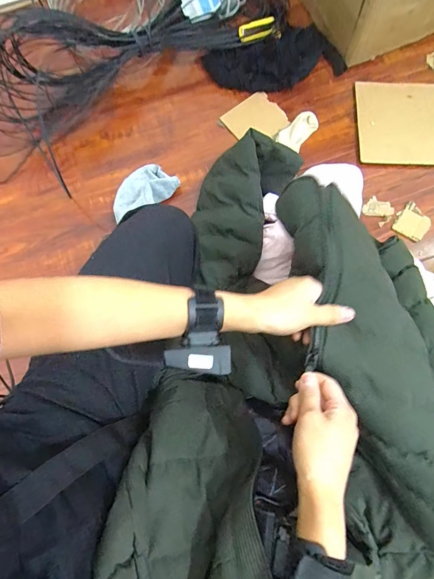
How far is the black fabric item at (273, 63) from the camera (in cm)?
79.1
